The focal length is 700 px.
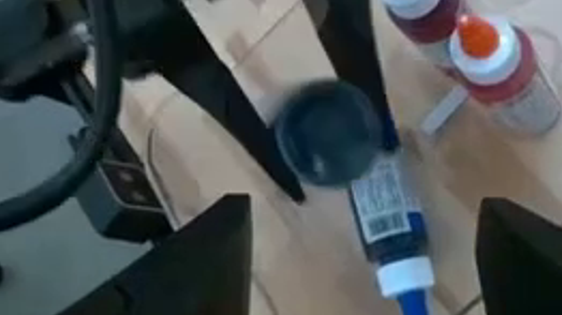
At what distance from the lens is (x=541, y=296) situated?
0.084 meters

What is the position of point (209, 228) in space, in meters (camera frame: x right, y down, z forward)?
(-0.009, 0.009, 0.093)

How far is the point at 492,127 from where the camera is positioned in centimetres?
37.6

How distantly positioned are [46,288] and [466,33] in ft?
5.173

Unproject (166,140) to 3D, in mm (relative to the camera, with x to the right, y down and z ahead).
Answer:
(-79, -13, 489)

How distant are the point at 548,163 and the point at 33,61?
257 mm

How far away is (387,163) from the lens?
365mm

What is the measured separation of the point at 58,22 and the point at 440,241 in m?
0.237

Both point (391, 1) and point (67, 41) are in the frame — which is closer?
point (67, 41)

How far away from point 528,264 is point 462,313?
0.956 ft

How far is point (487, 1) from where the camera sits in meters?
0.392

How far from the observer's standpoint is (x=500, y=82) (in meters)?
0.286

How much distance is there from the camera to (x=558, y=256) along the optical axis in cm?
8.3

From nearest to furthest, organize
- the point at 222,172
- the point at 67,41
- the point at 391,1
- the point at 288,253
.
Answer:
the point at 67,41 < the point at 391,1 < the point at 288,253 < the point at 222,172

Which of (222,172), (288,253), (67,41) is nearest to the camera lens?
(67,41)

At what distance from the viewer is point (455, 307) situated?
368 mm

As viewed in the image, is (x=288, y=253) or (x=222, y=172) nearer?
(x=288, y=253)

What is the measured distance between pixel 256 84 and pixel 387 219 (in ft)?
0.492

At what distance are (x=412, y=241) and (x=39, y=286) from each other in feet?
4.933

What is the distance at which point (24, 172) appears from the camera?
180.4 cm

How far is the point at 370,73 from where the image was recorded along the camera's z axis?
0.767 feet

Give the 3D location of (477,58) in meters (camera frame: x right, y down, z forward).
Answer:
(0.080, -0.040, 0.280)
